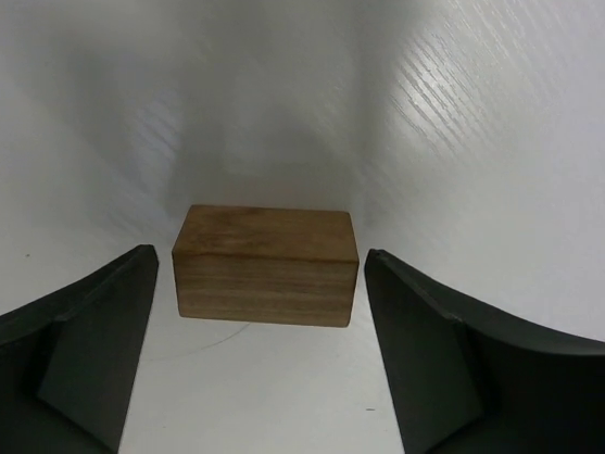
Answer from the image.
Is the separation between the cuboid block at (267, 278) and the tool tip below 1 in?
yes
